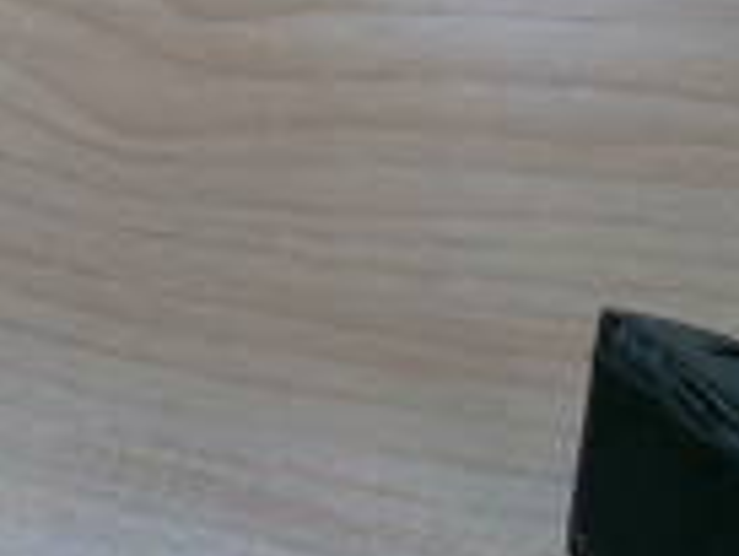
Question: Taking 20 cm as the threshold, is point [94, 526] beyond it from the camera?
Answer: no

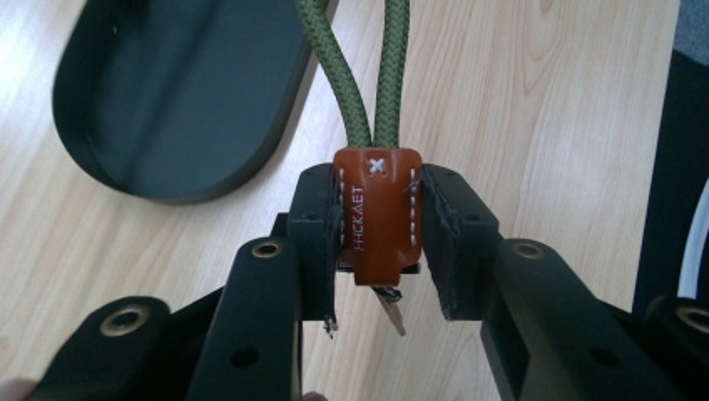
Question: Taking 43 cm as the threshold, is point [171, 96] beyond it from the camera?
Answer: no

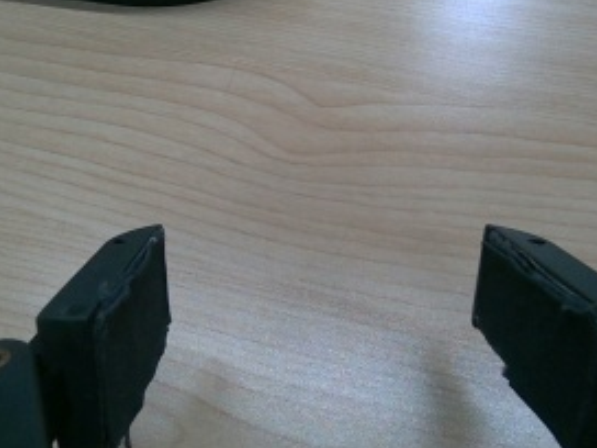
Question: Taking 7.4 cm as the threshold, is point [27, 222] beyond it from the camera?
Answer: yes

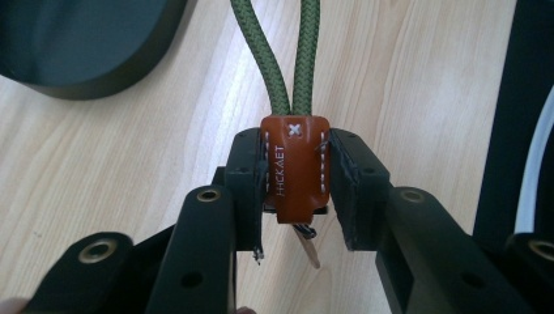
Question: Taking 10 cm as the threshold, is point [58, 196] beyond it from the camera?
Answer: yes

